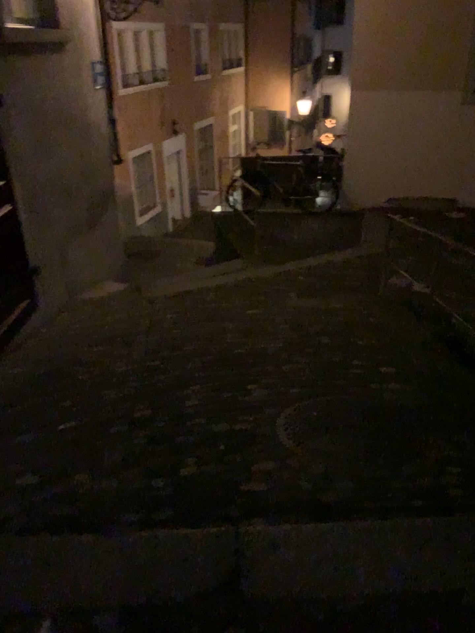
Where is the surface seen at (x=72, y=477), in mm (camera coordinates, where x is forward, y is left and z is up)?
(2287, 711, -724)

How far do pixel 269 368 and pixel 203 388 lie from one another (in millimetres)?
491

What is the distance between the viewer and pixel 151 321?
456 cm

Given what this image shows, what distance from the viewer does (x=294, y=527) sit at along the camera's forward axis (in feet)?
6.08

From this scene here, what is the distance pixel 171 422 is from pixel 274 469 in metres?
0.71

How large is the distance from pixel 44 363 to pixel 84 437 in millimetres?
1155

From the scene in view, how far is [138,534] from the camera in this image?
6.03 feet

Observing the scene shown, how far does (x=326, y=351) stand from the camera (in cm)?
366

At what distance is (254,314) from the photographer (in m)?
4.64

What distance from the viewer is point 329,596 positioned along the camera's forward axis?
1571 mm

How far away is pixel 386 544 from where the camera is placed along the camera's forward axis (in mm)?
1743

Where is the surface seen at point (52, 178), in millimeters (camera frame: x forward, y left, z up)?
(4801, 1673, 1194)

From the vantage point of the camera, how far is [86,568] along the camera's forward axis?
169 cm

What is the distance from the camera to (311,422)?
8.86ft

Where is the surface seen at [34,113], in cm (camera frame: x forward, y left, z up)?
(445, 169, 165)

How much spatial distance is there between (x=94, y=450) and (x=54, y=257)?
107 inches

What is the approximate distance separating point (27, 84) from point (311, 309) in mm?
2993

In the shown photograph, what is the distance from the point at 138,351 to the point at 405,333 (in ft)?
6.52
